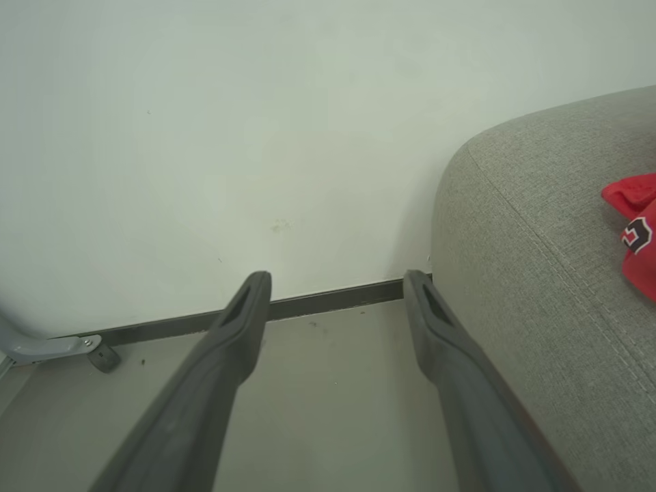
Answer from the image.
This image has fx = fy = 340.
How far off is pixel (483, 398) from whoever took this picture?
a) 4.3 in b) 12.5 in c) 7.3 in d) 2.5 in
d
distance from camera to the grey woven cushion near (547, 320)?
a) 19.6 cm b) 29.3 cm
a
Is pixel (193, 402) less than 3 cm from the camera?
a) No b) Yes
a
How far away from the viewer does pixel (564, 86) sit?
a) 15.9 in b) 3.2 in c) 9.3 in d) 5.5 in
a
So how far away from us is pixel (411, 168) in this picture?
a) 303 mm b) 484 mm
b
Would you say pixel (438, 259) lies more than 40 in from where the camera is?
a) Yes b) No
b
